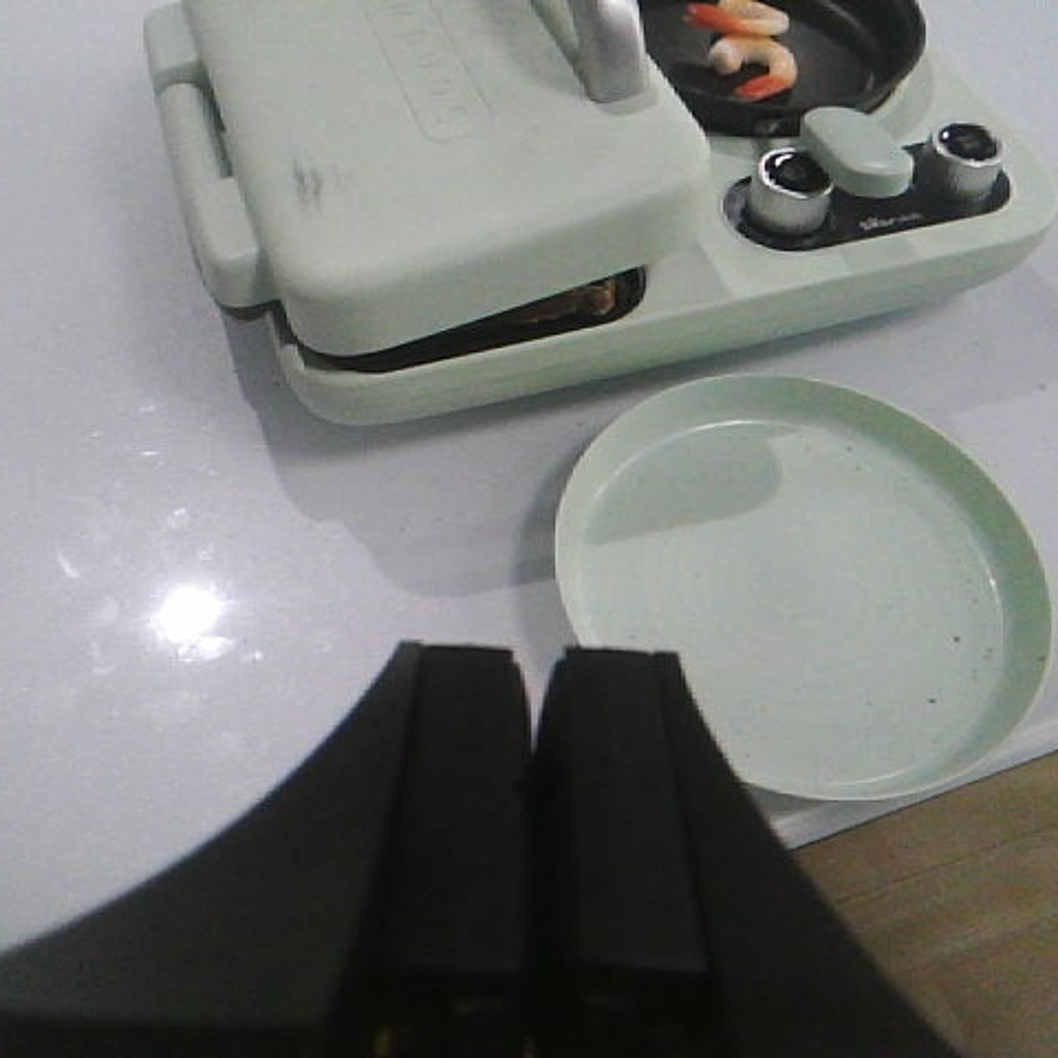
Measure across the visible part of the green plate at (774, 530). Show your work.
Actual size ≈ 18.4 cm
Edge pixels: (620, 420), (1002, 739)
Size in pixels = √((1002 - 620)² + (739 - 420)²) = 498 px
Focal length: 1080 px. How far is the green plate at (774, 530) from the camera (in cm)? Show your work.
Depth = focal length · actual size / size in pixels = 1080 · 18.4 / 498 = 39.9 cm
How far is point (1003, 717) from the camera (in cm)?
38.0
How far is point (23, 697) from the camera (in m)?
0.382
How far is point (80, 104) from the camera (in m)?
0.575
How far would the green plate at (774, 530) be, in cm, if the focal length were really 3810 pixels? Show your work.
Depth = focal length · actual size / size in pixels = 3810 · 18.4 / 498 = 140.8 cm
